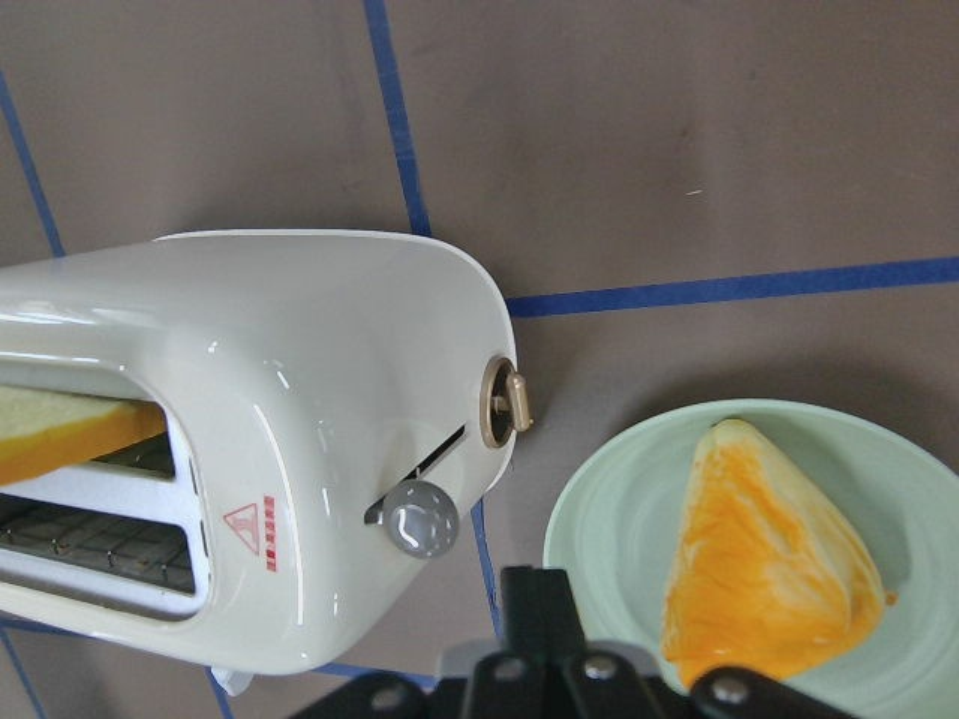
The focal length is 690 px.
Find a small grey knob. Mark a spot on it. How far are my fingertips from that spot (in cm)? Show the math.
Where the fingertips would meet: pixel (535, 615), depth: about 16.0 cm
Small grey knob: pixel (421, 520), depth: about 19.7 cm
Forward = object depth - fingertip depth = 19.7 - 16.0 = 3.7 cm
Right of the fingertips: about -3.0 cm
Down from the fingertips: about -1.3 cm
Total distance = sqrt(forward^2 + right^2 + down^2) = sqrt(3.7^2 + (-3.0)^2 + (-1.3)^2) = 4.9 cm
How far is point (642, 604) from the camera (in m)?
0.359
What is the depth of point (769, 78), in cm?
26.1
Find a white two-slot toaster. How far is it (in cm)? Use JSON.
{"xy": [327, 370], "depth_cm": 19.7}
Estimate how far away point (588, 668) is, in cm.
11.2
